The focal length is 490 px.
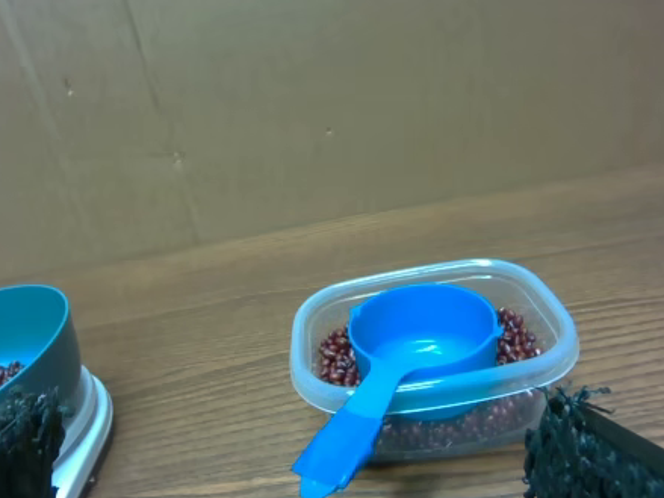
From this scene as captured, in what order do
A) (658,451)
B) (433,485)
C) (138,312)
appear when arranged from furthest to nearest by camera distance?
(138,312)
(433,485)
(658,451)

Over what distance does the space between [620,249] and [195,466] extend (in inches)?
15.94

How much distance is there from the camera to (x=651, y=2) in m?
0.54

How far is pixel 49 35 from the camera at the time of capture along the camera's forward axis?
52.6cm

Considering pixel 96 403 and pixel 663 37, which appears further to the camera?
pixel 663 37

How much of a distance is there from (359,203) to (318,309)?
0.31 m

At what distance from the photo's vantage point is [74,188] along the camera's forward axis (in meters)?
0.60

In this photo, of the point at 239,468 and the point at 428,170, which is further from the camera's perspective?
the point at 428,170

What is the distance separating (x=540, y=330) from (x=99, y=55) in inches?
20.89

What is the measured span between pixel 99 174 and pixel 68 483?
40.5cm

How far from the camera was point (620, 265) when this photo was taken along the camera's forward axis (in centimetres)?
43.8

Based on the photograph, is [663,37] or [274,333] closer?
[274,333]

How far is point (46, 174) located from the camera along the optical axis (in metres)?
0.59

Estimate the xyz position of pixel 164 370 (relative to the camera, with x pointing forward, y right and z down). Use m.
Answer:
(0.416, -0.145, 0.104)

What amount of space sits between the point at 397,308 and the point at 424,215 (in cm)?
28.1

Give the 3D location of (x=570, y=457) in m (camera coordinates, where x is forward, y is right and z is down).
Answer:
(0.087, 0.041, 0.036)

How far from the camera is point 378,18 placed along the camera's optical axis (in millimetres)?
535

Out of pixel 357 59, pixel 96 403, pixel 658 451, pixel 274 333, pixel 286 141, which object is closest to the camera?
pixel 658 451

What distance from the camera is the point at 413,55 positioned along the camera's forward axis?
0.55m

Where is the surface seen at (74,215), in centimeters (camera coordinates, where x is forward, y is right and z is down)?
(62.0, -33.6, -4.3)

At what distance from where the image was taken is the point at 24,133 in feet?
1.88

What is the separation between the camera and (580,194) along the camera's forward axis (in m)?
0.57

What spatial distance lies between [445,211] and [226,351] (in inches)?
12.47
